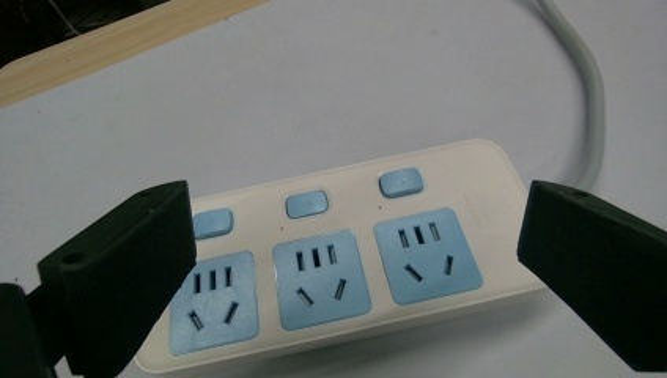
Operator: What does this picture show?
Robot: A white power strip with three light blue socket panels and three blue switches lies on a pale surface, with dark gripper fingers on either side.
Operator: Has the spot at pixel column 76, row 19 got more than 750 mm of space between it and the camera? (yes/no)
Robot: yes
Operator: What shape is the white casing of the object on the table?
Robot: A long rectangle with rounded corners
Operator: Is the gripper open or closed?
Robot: Open
